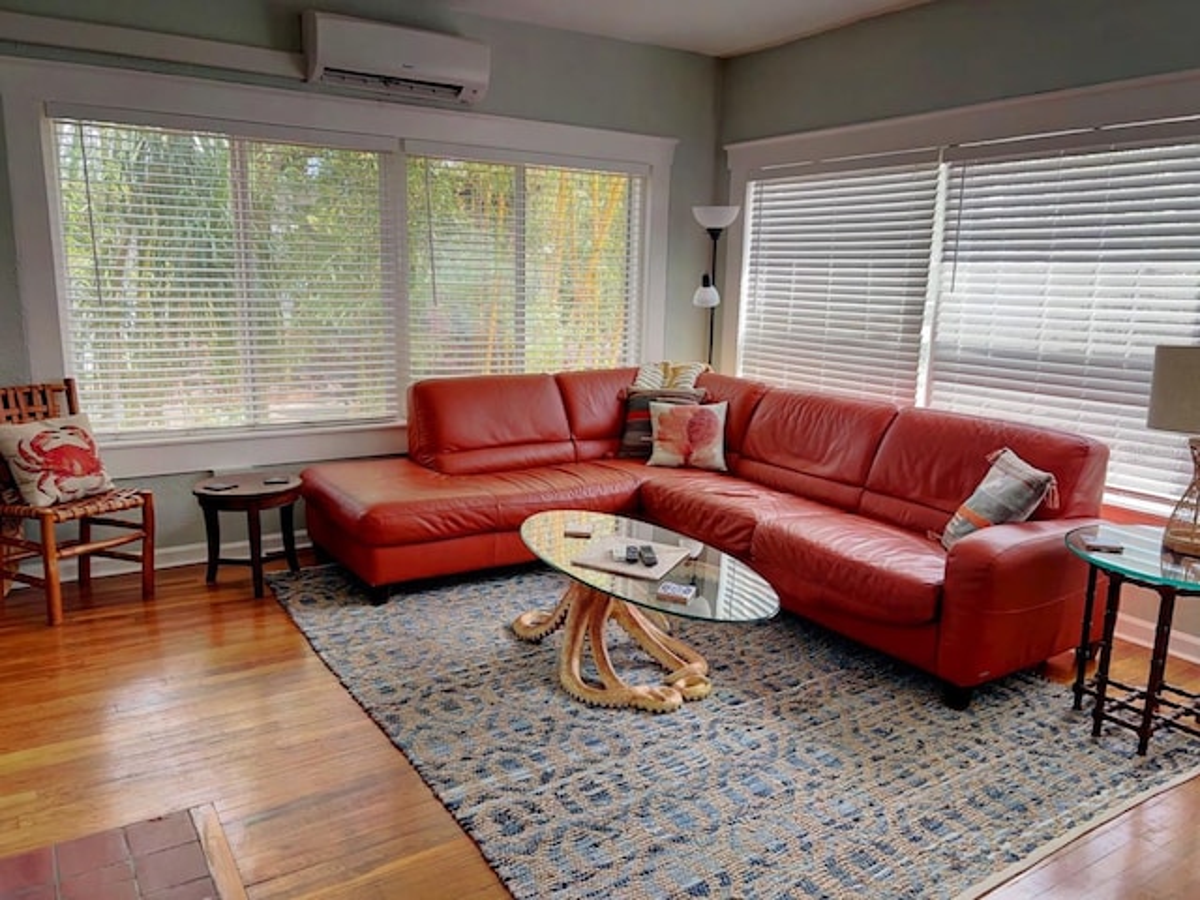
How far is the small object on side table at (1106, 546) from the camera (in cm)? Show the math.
Opposite edges: (1084, 544), (1123, 550)
True size ≈ 12.8 cm
Size in pixels = sqrt((1123 - 1084)^2 + (550 - 544)^2) = 39 px
Focal length ≈ 890 px
Distance = focal length * true size / size in pixels = 890 * 12.8 / 39 = 292.1 cm
